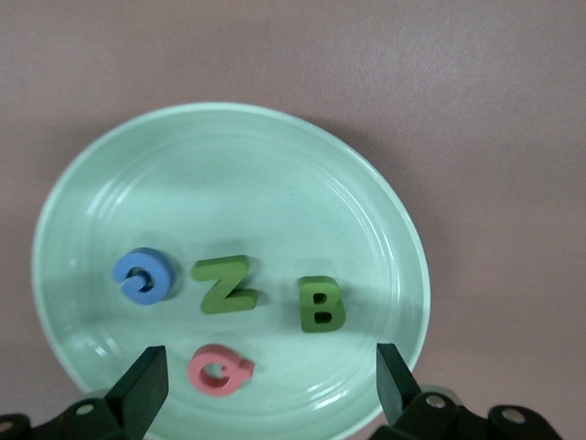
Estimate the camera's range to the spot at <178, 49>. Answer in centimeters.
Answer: The spot at <178, 49> sits about 16.7 centimeters away.
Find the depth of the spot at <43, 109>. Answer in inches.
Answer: Its depth is about 7.0 inches.
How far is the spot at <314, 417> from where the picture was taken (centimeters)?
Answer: 20.7 centimeters, roughly.
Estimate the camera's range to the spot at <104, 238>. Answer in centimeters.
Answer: Roughly 19.1 centimeters.
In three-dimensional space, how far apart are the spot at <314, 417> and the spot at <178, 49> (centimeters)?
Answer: About 21.2 centimeters.
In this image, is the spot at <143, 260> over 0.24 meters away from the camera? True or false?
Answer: False
